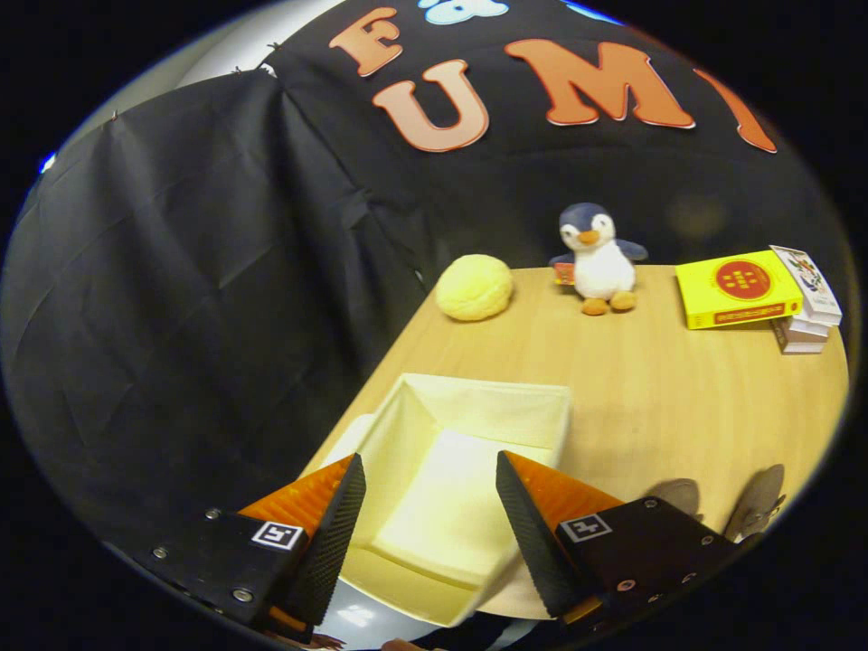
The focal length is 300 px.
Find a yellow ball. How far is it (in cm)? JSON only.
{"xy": [475, 287], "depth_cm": 57.0}
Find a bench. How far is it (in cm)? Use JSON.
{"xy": [650, 399], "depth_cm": 32.4}
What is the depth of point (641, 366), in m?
0.37
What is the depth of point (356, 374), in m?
1.07
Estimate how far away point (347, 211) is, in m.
0.91
